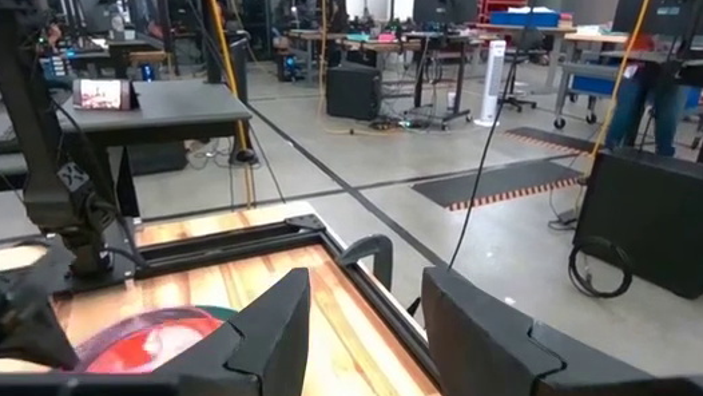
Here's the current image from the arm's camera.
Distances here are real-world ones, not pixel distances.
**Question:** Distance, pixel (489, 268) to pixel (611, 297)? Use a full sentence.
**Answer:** From pixel (489, 268) to pixel (611, 297) it is 0.53 m.

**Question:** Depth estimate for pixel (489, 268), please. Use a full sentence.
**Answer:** The estimated depth of pixel (489, 268) from the camera is 2.16 m.

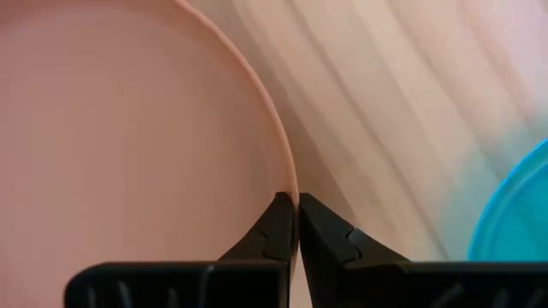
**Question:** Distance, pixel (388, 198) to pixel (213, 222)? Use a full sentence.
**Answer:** From pixel (388, 198) to pixel (213, 222) it is 0.08 m.

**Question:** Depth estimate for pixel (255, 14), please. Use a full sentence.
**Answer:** The estimated depth of pixel (255, 14) from the camera is 0.13 m.

